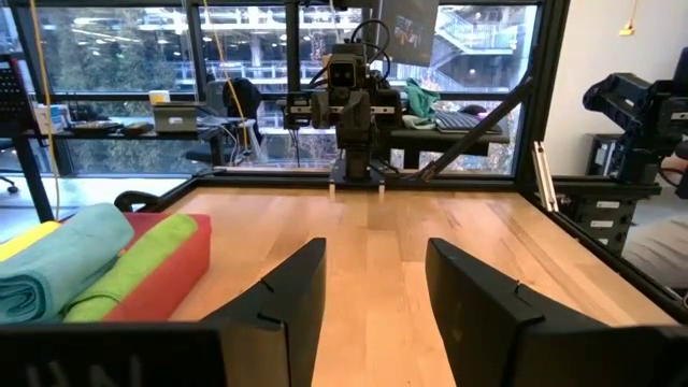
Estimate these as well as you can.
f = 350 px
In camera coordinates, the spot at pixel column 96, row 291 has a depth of 302 mm.
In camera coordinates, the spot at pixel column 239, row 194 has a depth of 740 mm.
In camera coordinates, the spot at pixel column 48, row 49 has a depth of 3065 mm.
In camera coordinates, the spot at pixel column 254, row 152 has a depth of 2840 mm.
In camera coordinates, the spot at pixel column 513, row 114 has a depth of 812 mm.
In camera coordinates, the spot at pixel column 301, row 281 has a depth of 75 mm.
